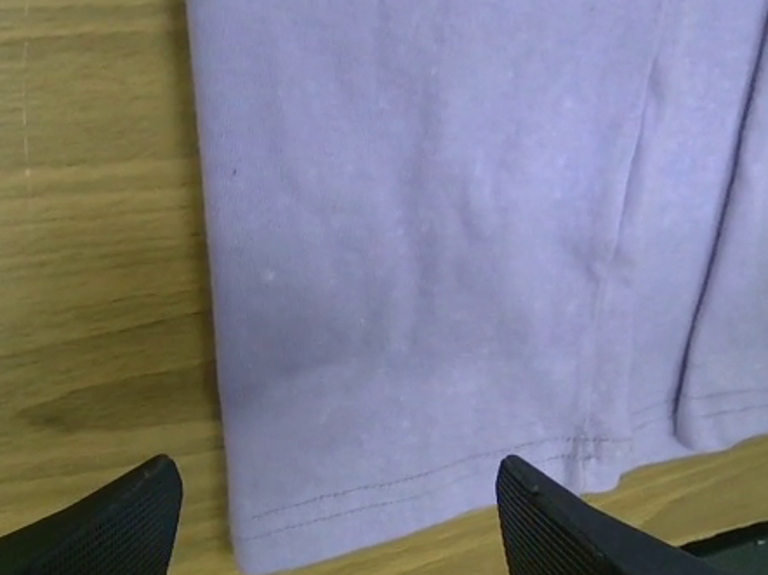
Query: Project the fingertip-to-lavender cloth near (x=468, y=160) vector onto the approach axis: how long is it?
Result: Roughly 71 millimetres.
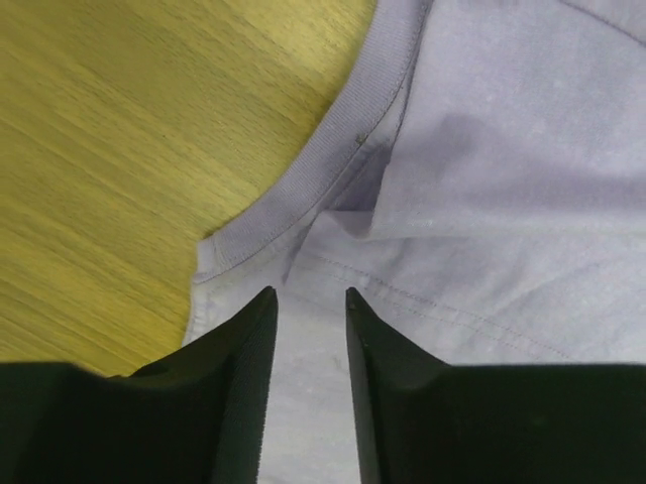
Query: Project the fingertip-to-cloth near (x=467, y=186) vector onto the approach axis: how long is it?
Result: Roughly 40 millimetres.
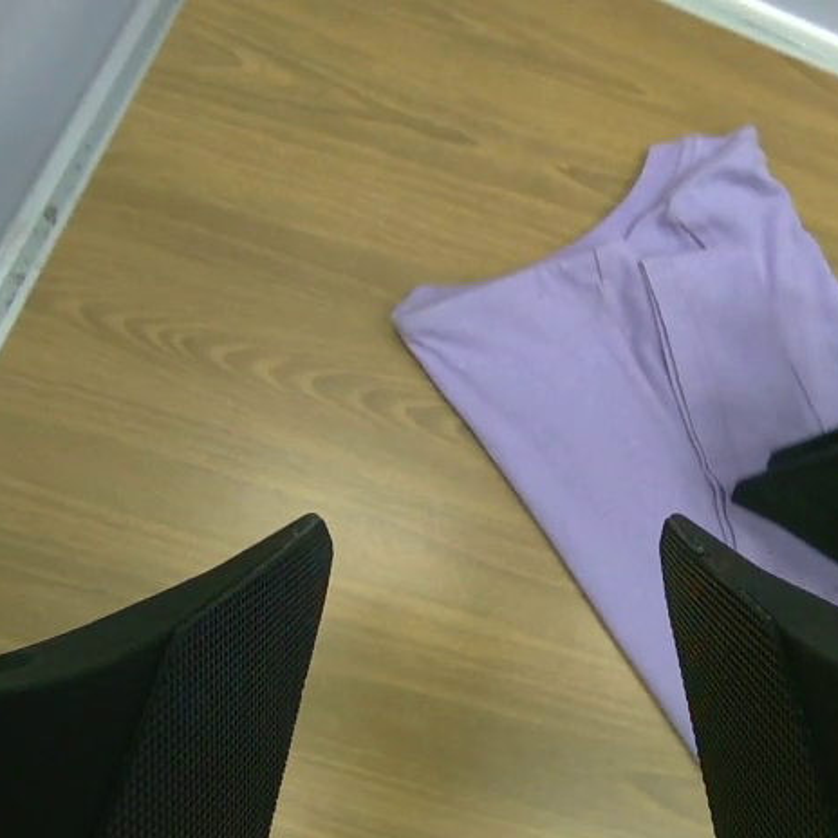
Query: Project the fingertip-to-lavender cloth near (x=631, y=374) vector onto the approach axis: how long is it?
Result: Roughly 197 millimetres.
